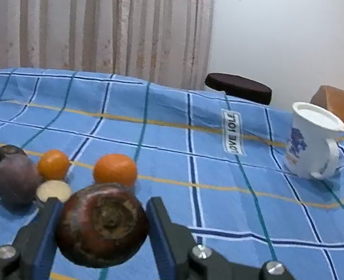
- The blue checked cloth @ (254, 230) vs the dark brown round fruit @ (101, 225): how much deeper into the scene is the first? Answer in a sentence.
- Depth-wise, the blue checked cloth @ (254, 230) exceeds the dark brown round fruit @ (101, 225) by 145 mm.
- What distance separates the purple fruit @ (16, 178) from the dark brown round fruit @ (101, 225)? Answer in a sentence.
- The 3D distance between the purple fruit @ (16, 178) and the dark brown round fruit @ (101, 225) comes to 144 mm.
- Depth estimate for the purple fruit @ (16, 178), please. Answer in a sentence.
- The image puts the purple fruit @ (16, 178) at a depth of 190 mm.
